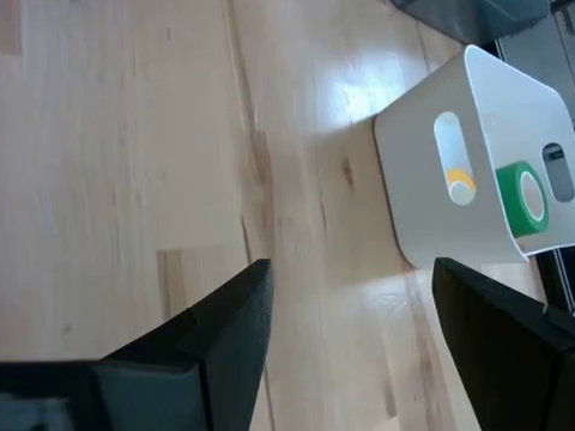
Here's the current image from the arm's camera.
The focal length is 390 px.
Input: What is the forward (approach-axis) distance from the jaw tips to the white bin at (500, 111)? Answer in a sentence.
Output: To be level with the white bin, the gripper must still advance 27.4 centimeters.
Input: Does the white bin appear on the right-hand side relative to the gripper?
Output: Yes.
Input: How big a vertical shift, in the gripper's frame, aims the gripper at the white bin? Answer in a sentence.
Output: To bring the jaws onto the white bin vertically in the wrist view, the gripper should travel 1.9 centimeters up.
